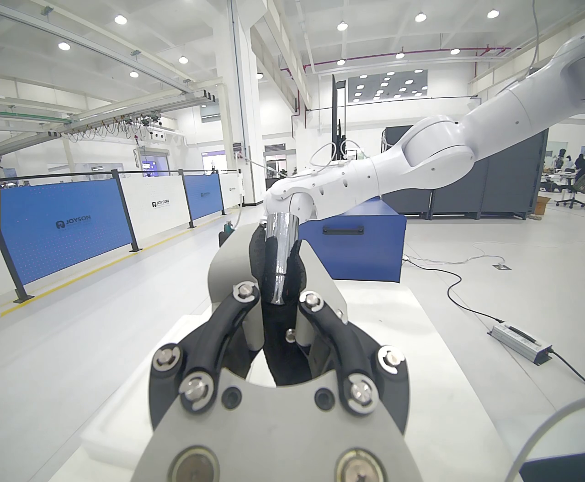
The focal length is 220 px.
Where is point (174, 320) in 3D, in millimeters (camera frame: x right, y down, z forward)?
(-773, 556, 1588)

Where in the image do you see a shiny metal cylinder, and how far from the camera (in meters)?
[279, 255], 0.117 meters

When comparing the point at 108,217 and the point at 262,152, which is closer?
the point at 108,217

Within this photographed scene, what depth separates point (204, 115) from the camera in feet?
21.39

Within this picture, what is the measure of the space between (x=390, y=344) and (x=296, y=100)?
9.30 metres

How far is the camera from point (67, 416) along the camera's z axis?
897 millimetres

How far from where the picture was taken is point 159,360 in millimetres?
69

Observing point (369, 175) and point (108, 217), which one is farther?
point (108, 217)

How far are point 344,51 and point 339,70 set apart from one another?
74.7 cm

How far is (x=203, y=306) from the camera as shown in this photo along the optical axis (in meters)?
1.76

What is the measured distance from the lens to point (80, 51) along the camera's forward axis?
3.86 metres

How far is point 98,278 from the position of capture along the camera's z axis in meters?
2.44

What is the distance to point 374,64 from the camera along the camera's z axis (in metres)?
6.24

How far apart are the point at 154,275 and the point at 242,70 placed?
4.88 metres

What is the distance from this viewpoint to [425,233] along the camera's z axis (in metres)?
3.19

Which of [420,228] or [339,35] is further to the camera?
[339,35]

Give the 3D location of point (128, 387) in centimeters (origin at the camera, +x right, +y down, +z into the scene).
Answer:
(-25.3, 23.9, 34.7)

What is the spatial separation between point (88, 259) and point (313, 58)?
8075 mm
